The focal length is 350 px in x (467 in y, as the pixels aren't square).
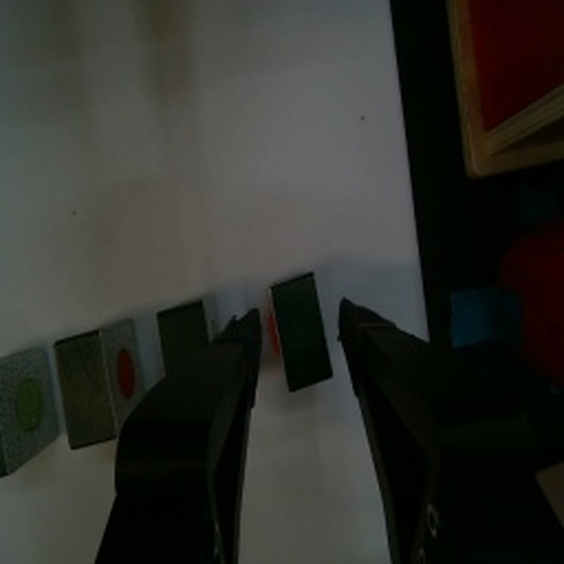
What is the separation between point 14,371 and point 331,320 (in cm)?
15.6

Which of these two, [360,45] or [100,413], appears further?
[360,45]

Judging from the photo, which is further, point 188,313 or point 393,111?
point 393,111

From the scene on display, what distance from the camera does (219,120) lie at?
0.18 m

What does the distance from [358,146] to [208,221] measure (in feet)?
0.28

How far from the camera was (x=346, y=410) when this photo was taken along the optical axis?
0.616 ft

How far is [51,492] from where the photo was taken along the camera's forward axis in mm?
179

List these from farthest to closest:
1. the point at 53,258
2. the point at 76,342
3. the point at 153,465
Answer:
the point at 53,258
the point at 76,342
the point at 153,465

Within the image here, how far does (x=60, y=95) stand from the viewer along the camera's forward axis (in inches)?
6.94

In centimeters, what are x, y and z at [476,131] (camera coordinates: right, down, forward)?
(10.2, -6.0, 18.0)

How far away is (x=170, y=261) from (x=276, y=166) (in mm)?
67

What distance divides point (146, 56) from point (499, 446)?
195 millimetres

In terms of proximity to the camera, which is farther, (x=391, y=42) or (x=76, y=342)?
(x=391, y=42)

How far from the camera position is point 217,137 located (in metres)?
0.18

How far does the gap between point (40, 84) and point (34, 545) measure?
0.18 meters

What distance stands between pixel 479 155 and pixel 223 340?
0.513ft

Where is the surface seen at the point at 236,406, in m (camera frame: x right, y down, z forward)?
(-0.015, 0.030, 0.110)

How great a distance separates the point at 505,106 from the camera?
0.548 feet

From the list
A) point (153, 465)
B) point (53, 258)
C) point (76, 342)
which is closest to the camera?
point (153, 465)

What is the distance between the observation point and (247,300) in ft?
0.60

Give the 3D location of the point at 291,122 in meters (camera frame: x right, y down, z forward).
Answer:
(0.004, -0.064, 0.183)

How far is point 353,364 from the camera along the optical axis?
0.13 meters

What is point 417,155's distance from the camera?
0.19 m
